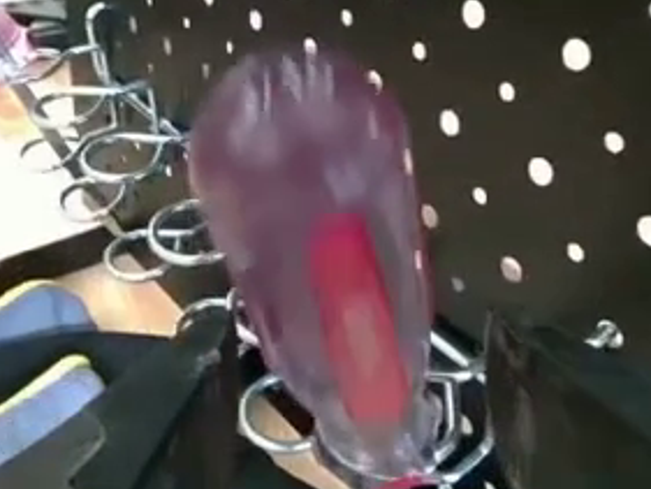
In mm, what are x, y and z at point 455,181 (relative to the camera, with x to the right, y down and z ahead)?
(30, -15, 176)

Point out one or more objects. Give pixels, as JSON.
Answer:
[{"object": "translucent red-handled screwdriver", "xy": [325, 281]}]

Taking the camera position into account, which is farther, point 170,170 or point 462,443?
point 170,170

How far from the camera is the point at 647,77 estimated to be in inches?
5.32

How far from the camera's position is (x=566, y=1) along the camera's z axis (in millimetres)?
142

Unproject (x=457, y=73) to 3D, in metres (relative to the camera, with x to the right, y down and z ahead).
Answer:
(0.029, -0.038, 0.167)

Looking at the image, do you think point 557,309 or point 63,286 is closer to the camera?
point 557,309

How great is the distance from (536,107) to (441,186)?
33 millimetres

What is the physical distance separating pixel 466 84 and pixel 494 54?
0.010 metres

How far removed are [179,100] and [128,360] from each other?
0.103 metres

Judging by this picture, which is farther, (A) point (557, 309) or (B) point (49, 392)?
(B) point (49, 392)

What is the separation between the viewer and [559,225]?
0.158 m

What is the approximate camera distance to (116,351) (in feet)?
0.969

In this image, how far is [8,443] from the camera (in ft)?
0.835

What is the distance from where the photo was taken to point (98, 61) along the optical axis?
294 mm

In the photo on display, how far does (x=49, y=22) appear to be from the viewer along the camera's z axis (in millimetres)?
583

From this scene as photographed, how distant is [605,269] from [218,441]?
92 mm

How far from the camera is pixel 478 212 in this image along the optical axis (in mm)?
173
